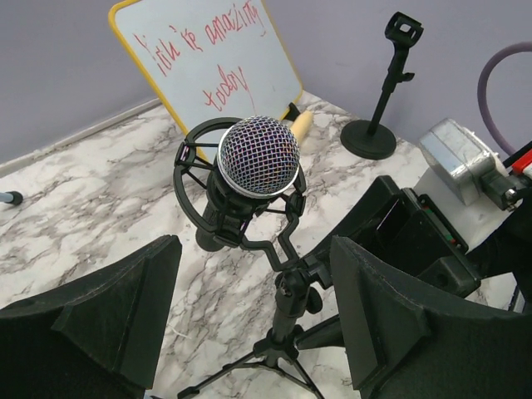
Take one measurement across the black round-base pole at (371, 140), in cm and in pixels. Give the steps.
Physical size ≈ 10.9 cm
Endpoints: (342, 132), (395, 148)
Size in pixels = √((395 − 342)² + (148 − 132)²) = 55 px
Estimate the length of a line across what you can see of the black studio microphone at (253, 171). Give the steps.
Physical size ≈ 8.8 cm
Endpoints: (230, 246), (271, 118)
Size in pixels = √((271 − 230)² + (246 − 118)²) = 134 px
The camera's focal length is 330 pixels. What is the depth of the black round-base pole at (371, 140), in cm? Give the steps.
Distance from the camera = focal length × physical size / size in pixels = 330 × 10.9 / 55 = 65.4 cm
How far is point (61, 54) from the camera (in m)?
0.52
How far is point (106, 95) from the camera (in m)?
0.62
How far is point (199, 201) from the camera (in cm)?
52.0
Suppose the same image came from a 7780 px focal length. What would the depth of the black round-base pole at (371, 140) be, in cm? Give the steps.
Distance from the camera = focal length × physical size / size in pixels = 7780 × 10.9 / 55 = 1541.9 cm
